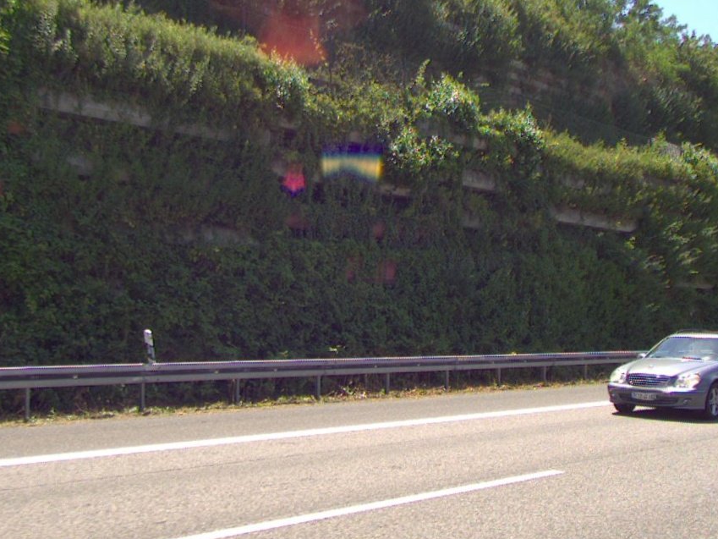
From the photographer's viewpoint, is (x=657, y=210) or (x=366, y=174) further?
(x=657, y=210)

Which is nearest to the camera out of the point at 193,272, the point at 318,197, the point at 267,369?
the point at 267,369

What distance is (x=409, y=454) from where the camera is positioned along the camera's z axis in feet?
30.5

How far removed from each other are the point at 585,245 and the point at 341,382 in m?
12.9

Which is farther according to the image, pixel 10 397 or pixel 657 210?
pixel 657 210

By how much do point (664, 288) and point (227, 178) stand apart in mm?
20307

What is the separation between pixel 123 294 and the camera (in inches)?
641

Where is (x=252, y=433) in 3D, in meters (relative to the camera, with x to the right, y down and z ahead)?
(-1.44, 2.12, 11.10)

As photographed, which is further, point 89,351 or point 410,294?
point 410,294

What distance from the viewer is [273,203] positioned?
19.9 meters

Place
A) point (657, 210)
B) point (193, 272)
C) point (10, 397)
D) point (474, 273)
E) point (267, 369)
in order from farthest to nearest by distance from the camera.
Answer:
point (657, 210), point (474, 273), point (193, 272), point (267, 369), point (10, 397)

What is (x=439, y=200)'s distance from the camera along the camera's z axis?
2451 cm

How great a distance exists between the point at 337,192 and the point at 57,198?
26.9 ft

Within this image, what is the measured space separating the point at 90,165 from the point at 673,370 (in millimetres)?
11592

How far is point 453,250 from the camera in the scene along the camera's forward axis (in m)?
24.4

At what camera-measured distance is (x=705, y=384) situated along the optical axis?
14.0 meters

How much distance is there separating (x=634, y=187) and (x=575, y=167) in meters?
4.20

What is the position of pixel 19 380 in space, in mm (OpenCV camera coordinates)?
(-5019, 1567, 11965)

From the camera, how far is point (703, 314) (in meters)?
34.1

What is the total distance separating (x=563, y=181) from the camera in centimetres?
2914

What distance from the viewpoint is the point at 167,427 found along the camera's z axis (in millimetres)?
11233

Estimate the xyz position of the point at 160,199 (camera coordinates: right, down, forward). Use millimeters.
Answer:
(-4237, -1439, 17674)

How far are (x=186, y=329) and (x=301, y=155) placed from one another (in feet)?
19.5
